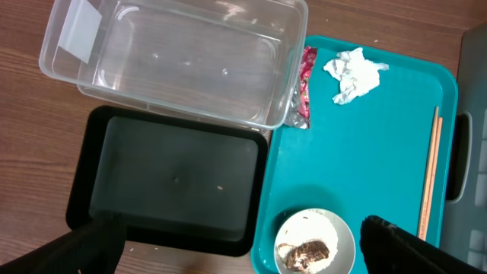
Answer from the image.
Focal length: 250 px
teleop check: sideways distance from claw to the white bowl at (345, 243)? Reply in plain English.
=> About 6.2 inches to the right, I think.
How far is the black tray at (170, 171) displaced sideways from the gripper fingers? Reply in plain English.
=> Around 4.7 inches to the left.
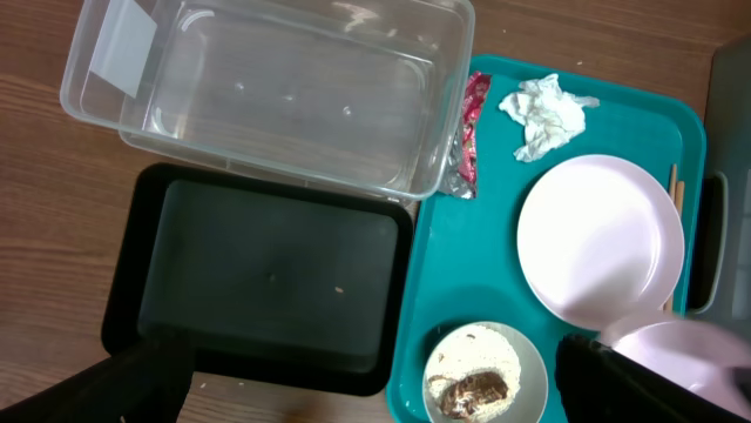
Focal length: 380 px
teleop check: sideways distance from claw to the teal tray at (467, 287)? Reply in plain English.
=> About 3.9 inches to the right, I think.
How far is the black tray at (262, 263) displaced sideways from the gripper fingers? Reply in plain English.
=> Around 4.7 inches to the left.
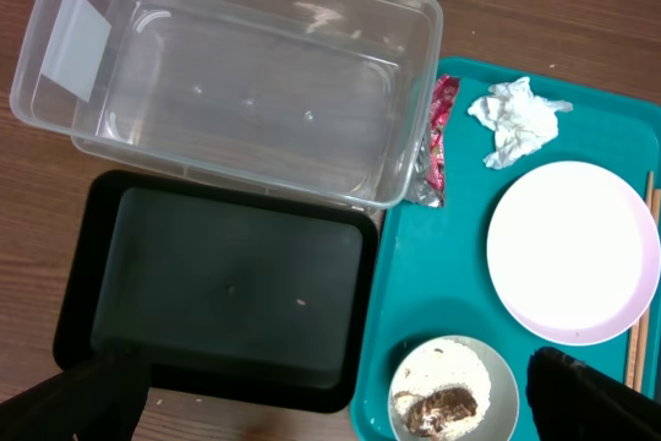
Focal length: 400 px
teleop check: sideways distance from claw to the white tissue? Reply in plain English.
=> About 7.0 inches to the right, I think.
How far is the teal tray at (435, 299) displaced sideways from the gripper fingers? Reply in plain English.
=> Around 3.9 inches to the right.
